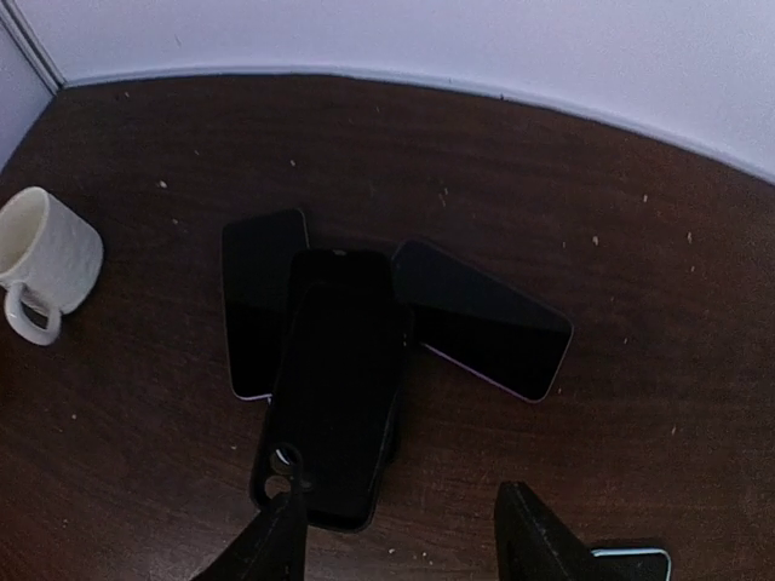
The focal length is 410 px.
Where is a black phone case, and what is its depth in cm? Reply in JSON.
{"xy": [332, 412], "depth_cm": 23.8}
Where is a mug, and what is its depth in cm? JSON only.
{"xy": [50, 248], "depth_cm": 25.4}
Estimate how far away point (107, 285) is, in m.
0.32
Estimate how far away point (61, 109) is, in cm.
43.6
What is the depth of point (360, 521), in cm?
21.6
